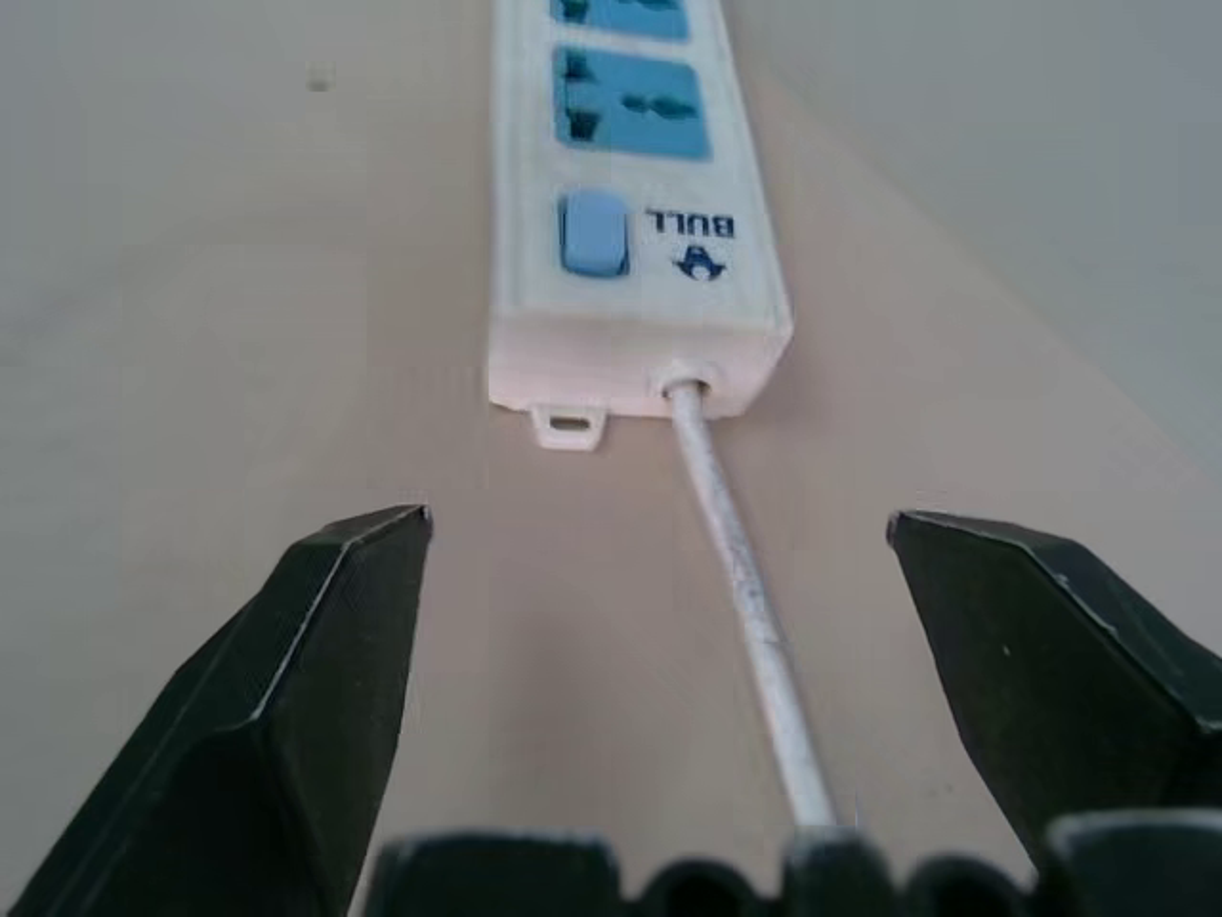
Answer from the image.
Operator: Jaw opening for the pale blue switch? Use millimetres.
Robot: roughly 14mm
